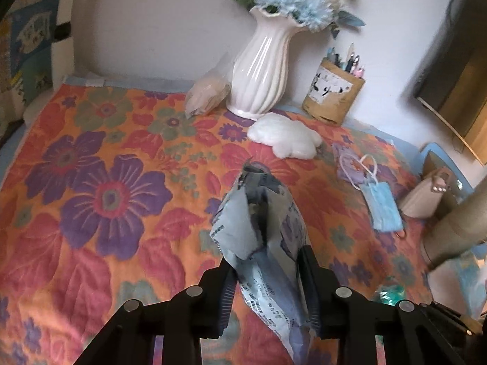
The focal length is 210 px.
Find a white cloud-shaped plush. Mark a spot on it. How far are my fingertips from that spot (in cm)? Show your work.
Where the fingertips would meet: at (267, 252), depth ≈ 13.1 cm
White cloud-shaped plush: at (286, 134), depth ≈ 25.8 cm
Forward = object depth - fingertip depth = 25.8 - 13.1 = 12.7 cm
Right of the fingertips ≈ 2.3 cm
Down from the fingertips ≈ -11.1 cm
Distance = √(forward² + right² + down²) = √(12.7² + 2.3² + (-11.1)²) = 17.0 cm
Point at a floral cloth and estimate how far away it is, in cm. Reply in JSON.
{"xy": [107, 187], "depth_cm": 16.3}
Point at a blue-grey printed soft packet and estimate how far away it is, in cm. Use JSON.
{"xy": [263, 228], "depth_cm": 10.0}
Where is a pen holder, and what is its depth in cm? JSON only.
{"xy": [335, 96], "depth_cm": 35.7}
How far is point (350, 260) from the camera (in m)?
0.210
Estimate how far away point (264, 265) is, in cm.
9.6
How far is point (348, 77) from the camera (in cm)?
32.6
